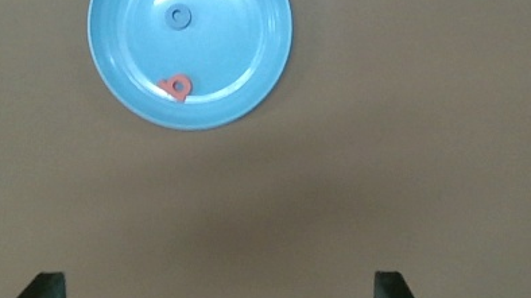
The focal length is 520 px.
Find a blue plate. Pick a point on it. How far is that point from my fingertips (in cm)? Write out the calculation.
Where the fingertips would meet: pixel (222, 283), depth: about 16.4 cm
Blue plate: pixel (136, 26), depth: about 52.0 cm
Ahead = object depth - fingertip depth = 52.0 - 16.4 = 35.6 cm
Right of the fingertips: about -10.7 cm
Down from the fingertips: about -12.1 cm
Total distance = sqrt(ahead^2 + right^2 + down^2) = sqrt(35.6^2 + (-10.7)^2 + (-12.1)^2) = 39.1 cm
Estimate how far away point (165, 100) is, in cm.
52.4
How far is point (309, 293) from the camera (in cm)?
55.8
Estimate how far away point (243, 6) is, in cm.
52.0
